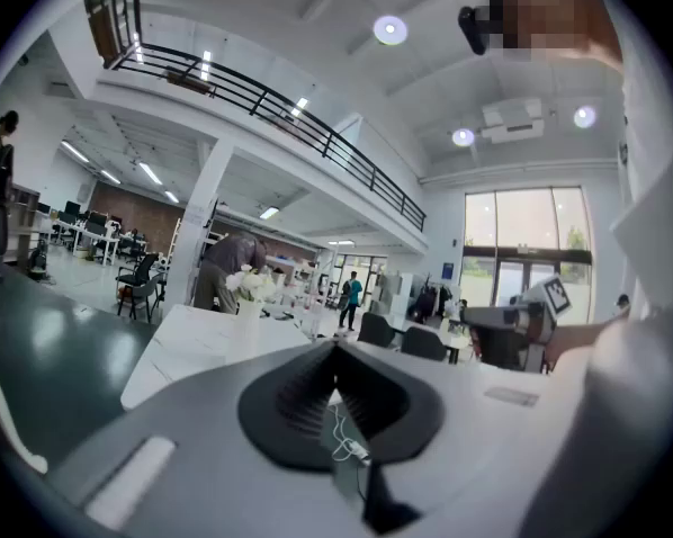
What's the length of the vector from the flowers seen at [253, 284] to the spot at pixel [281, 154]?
2.28 m
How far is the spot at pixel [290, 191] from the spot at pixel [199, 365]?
3.44 m
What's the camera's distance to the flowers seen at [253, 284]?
0.44 m
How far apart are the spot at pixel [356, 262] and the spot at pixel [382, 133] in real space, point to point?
4.01 m
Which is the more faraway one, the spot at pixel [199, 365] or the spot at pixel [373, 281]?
the spot at pixel [373, 281]
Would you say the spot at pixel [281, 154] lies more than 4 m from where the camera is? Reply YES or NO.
NO
